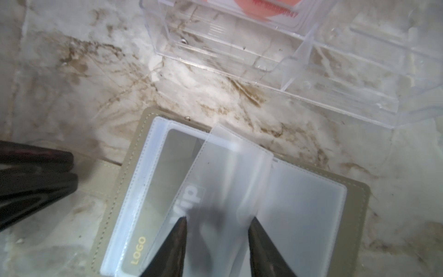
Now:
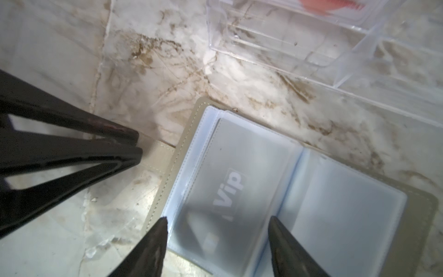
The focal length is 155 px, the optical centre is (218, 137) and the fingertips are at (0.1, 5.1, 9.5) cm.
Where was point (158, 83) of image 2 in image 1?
[97, 94]
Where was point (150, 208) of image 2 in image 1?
[95, 239]
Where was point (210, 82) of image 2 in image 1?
[158, 90]
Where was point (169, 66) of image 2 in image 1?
[109, 73]
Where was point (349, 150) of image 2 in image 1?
[299, 149]
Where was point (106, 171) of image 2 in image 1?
[24, 208]
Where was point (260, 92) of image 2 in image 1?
[212, 98]
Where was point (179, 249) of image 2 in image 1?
out of view
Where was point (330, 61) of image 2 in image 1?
[275, 65]
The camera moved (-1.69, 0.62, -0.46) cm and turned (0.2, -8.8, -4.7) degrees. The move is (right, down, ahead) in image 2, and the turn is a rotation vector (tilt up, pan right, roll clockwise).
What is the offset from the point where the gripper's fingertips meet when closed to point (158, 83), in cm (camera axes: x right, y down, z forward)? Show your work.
Match in image 1: (97, 94)
Lens distortion: small
With the camera's turn undone = (97, 94) rotated by (-0.2, 8.8, 4.7) degrees = (135, 91)
Parallax in x = 135 - 158 = -23 px
Pixels from centre = 135 - 218 = -83 px
Depth = (focal length * move right - pixels from centre * move ahead) / parallax = (155 * (-1.69) - (-83) * (-0.46)) / (-23) = (-261.95 - 38.18) / (-23) = -300.13 / (-23) = 13.0 cm
Right of the camera ≈ -5.0 cm
Down from the camera ≈ -4.2 cm
Offset = (right, down, depth) - fingertips = (-5.0, -4.2, 13.0) - (0.1, 5.1, 9.5) = (-5.1, -9.3, 3.5) cm
Between the fingers? no
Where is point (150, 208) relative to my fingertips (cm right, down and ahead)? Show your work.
Match in image 1: (95, 239)
Lens distortion: small
With the camera's turn undone = (95, 239) rotated by (-0.2, 8.8, 4.7) degrees = (123, 221)
Parallax in x = 123 - 150 = -27 px
Pixels from centre = 123 - 218 = -95 px
Depth = (focal length * move right - pixels from centre * move ahead) / parallax = (155 * (-1.69) - (-95) * (-0.46)) / (-27) = (-261.95 - 43.7) / (-27) = -305.65 / (-27) = 11.3 cm
Right of the camera ≈ -4.9 cm
Down from the camera ≈ 4.8 cm
Offset = (right, down, depth) - fingertips = (-4.9, 4.8, 11.3) - (0.1, 5.1, 9.5) = (-5.0, -0.3, 1.8) cm
Between the fingers? no
